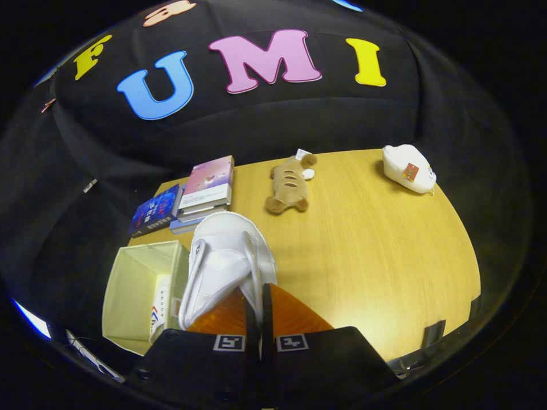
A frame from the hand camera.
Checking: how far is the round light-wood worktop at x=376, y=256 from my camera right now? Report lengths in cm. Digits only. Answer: 36.4
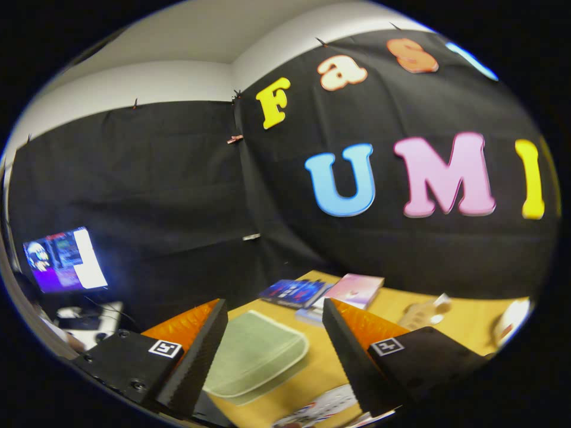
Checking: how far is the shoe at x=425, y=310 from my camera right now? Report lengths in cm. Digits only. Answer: 39.1
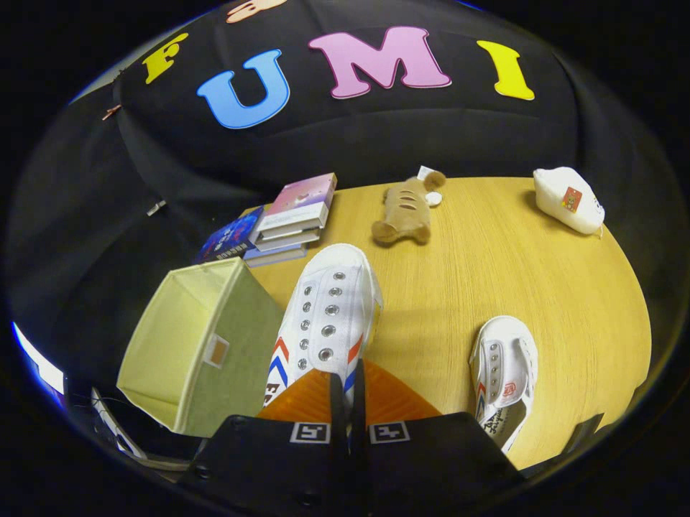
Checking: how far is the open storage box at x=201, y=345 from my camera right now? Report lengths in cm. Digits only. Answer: 19.9
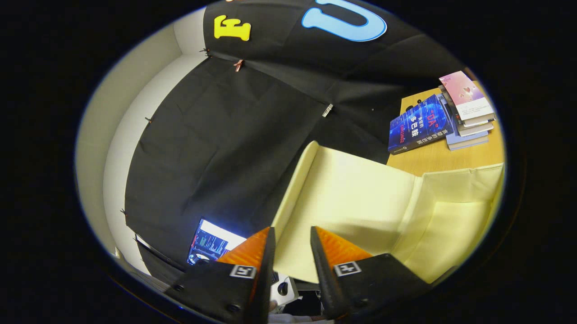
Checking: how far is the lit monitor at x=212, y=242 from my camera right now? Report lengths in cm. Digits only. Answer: 59.3
